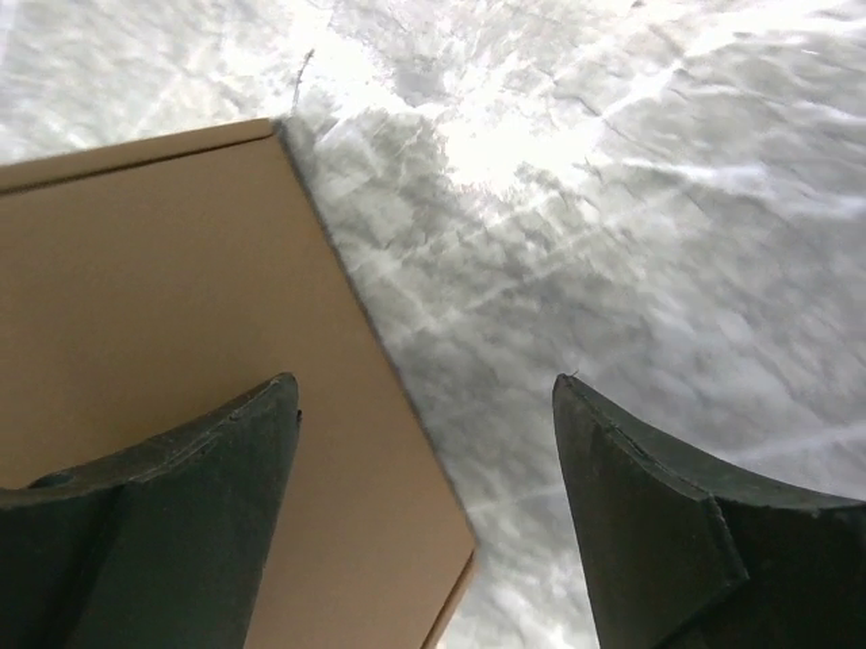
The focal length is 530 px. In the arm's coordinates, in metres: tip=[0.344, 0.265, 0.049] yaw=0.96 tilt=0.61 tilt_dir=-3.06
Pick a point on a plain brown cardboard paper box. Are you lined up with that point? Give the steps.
Plain brown cardboard paper box: pixel (172, 276)
Spot straight below the gripper: (470, 338)
Error right in the picture ≈ -0.053 m
Error up in the picture ≈ 0.035 m
Picture right, in the arm's axes = (cos(yaw), sin(yaw)) = (cos(0.96), sin(0.96)) = (0.574, 0.819)
Picture up, in the arm's axes = (-sin(yaw), cos(yaw)) = (-0.819, 0.574)
Move = error right * picture right + error up * picture up = -0.053 * (0.574, 0.819) + 0.035 * (-0.819, 0.574) = (-0.059, -0.023) m
Goal = tip + move = (0.344, 0.265) + (-0.059, -0.023) = (0.285, 0.242) m
Distance to move = sqrt((-0.059)^2 + (-0.023)^2) = 0.063 m
Lined up (within 0.02 m)? 0.063 >= 0.02, so no
